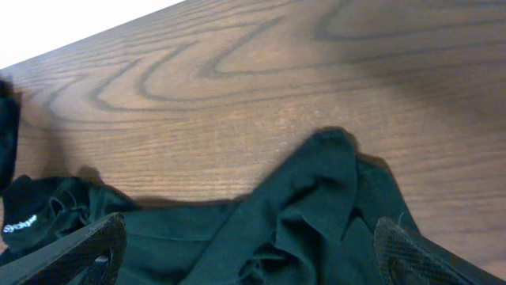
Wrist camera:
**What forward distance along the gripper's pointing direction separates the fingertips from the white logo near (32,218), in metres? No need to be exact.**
0.19

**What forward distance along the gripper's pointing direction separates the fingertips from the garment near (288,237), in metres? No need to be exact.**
0.10

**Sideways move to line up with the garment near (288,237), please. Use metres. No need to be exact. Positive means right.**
0.03

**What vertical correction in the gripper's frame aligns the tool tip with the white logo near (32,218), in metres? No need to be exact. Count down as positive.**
0.16

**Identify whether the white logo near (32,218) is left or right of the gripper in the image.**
left

